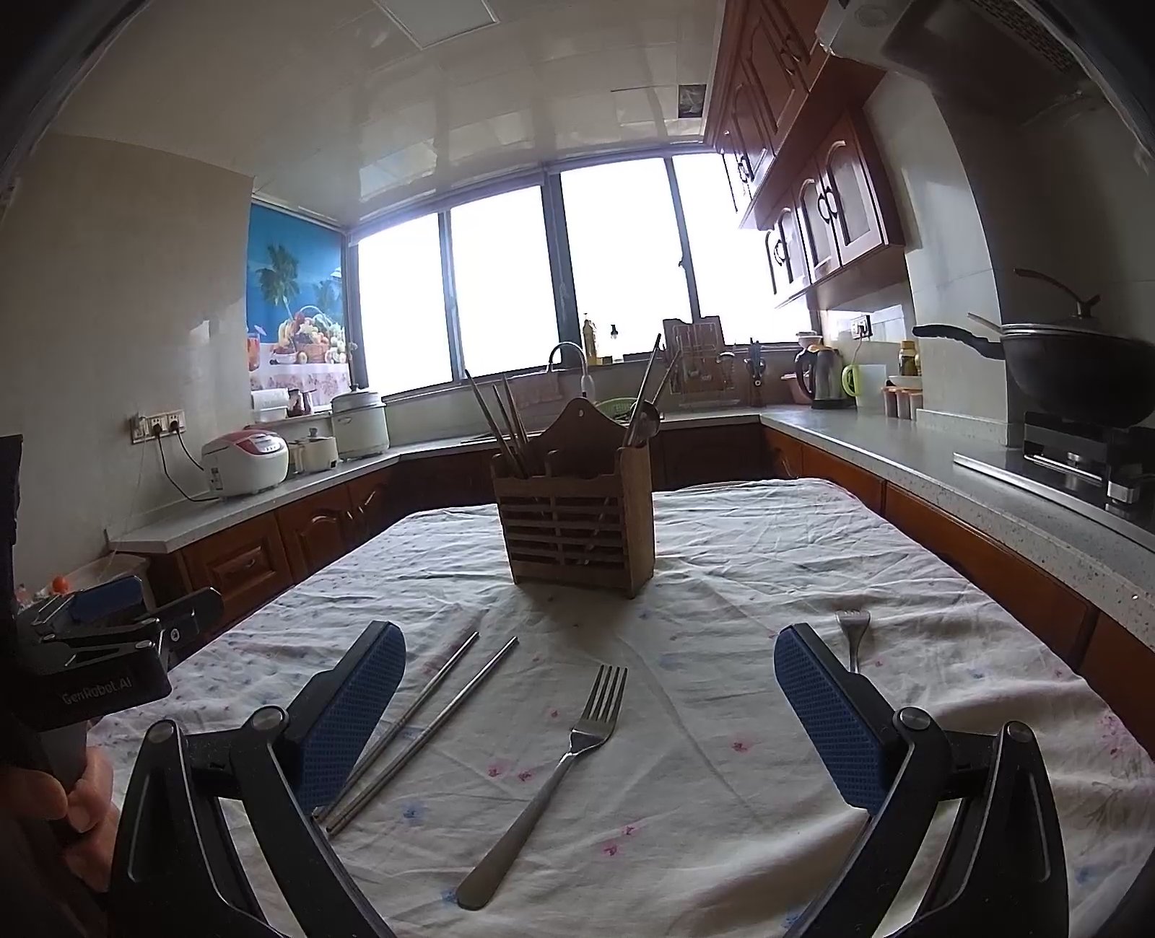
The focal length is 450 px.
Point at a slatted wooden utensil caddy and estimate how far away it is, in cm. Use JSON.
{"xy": [579, 522], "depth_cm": 41.2}
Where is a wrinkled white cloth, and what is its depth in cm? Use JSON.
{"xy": [707, 819], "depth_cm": 15.9}
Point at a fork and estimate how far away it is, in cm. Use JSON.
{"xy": [591, 731], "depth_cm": 23.5}
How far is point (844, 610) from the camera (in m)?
0.311
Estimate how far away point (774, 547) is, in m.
0.459
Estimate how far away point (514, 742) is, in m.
0.232
